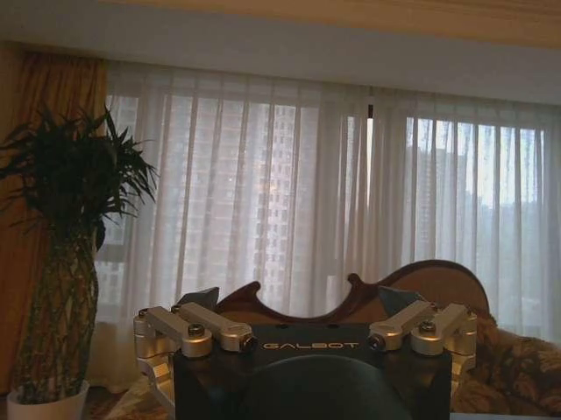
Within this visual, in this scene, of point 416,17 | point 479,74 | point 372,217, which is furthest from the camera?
point 372,217

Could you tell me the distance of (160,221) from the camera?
8.136 feet

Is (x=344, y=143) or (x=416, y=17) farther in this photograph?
(x=344, y=143)

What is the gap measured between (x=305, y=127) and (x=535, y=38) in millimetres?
1437

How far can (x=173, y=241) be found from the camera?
2474 millimetres

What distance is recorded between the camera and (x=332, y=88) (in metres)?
2.666

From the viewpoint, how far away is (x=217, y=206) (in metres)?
2.518

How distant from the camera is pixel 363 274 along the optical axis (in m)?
2.569

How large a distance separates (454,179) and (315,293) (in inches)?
55.73

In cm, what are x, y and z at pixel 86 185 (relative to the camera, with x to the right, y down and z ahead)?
(-95.2, -14.3, 167.4)

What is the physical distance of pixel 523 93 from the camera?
237.6cm

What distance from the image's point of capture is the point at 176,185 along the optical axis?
2508 mm

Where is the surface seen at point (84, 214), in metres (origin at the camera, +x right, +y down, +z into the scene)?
(-0.984, 0.003, 1.713)

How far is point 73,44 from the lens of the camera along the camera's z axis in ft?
6.939

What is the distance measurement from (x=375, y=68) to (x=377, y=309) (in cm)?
148.0

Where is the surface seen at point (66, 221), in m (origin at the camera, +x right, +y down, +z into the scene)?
(-1.054, 0.037, 1.678)

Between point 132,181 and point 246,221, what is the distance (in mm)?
834

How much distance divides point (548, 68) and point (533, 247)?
136.5 cm

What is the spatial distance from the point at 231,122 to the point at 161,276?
1.227 metres

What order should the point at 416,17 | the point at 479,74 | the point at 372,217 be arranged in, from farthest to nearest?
the point at 372,217 → the point at 479,74 → the point at 416,17

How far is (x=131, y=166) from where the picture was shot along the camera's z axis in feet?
6.350

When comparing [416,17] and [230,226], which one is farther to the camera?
[230,226]
